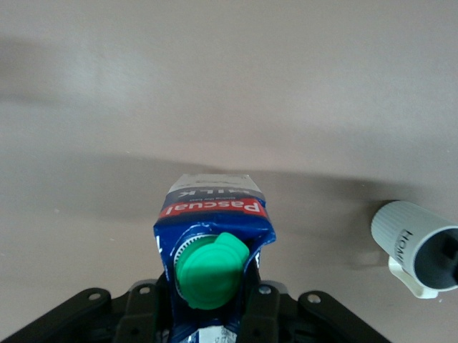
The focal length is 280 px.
- What's the minimum gripper opening that fits around the green cap? Round it. Reply in plain English.
- 0.03 m
- Need depth of the green cap from the camera. Round it. Reply in plain English.
- It's 0.12 m away.
